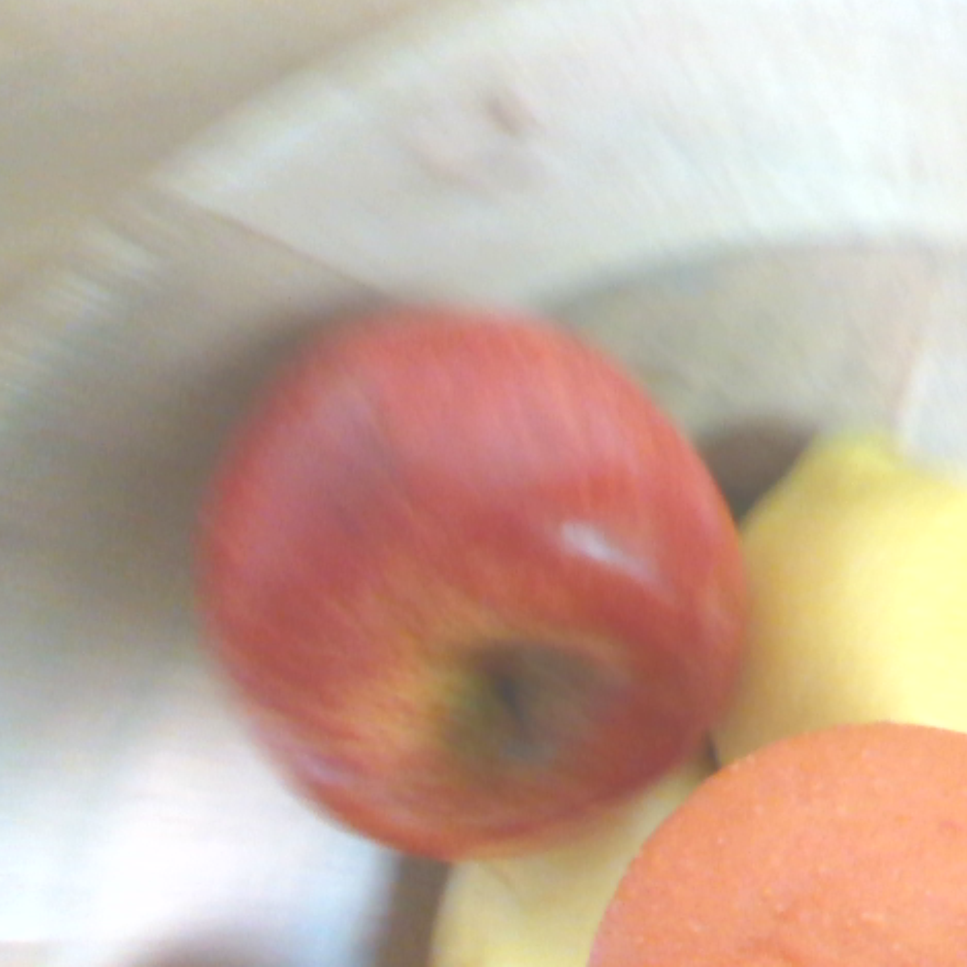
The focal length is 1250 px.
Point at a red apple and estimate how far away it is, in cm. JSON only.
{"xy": [475, 596], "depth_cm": 15.9}
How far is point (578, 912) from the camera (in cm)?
19.5
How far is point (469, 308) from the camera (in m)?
0.201
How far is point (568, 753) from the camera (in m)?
0.174
